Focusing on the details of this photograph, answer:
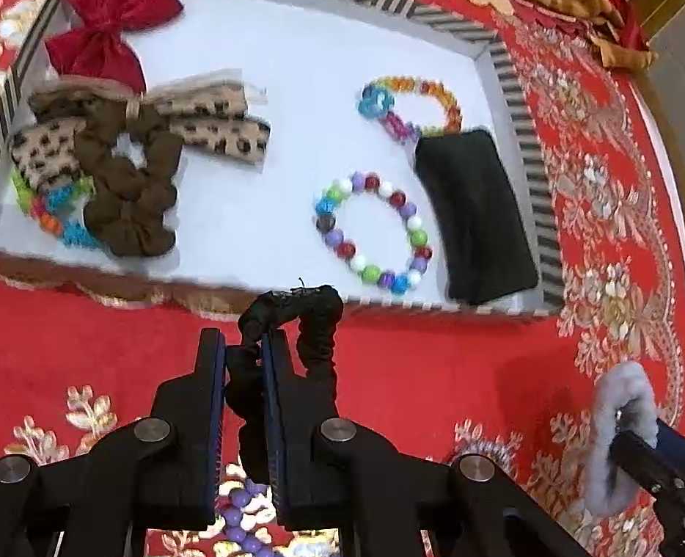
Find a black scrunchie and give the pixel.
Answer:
[304, 322]

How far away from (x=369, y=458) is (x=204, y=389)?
0.037m

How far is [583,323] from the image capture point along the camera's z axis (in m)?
0.318

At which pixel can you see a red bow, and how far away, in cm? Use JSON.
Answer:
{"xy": [109, 24], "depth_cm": 21.2}

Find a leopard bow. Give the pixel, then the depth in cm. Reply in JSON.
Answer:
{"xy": [201, 117], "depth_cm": 22.4}

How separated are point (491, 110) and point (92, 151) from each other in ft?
0.957

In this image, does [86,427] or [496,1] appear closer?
[86,427]

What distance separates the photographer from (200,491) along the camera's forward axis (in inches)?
2.69

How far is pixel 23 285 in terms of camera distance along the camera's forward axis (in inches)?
7.08

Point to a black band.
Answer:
(473, 213)

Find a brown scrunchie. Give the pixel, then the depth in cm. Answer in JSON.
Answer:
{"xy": [131, 191], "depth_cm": 18.3}

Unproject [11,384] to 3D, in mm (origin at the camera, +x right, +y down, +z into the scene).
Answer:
(-152, 55, 167)

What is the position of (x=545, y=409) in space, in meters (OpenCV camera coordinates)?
(0.143, 0.090, 0.282)

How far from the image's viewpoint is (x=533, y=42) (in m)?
0.414

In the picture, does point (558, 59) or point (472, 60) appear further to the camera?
point (558, 59)

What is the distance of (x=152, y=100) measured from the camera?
204mm

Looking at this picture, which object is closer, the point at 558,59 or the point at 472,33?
the point at 472,33

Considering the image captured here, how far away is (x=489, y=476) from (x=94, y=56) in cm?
26.7

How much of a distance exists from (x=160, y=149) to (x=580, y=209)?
0.335 meters

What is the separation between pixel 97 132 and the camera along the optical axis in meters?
0.184

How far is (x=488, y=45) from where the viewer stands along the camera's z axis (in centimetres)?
32.9

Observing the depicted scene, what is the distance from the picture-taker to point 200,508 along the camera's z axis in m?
0.066
